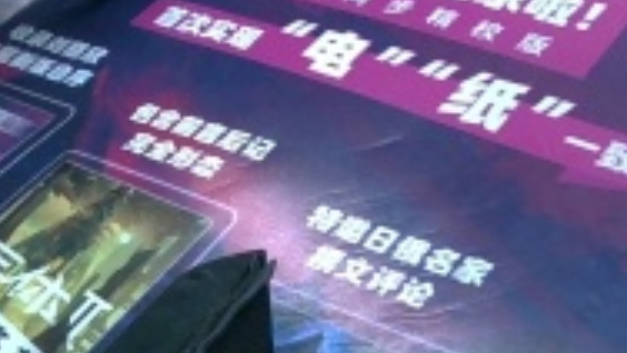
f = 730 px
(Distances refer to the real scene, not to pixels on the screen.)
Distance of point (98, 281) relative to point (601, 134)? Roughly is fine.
Around 0.09 m.
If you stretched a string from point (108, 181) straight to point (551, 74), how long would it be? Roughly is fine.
Around 0.08 m.
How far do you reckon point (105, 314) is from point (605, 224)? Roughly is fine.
Around 0.08 m.
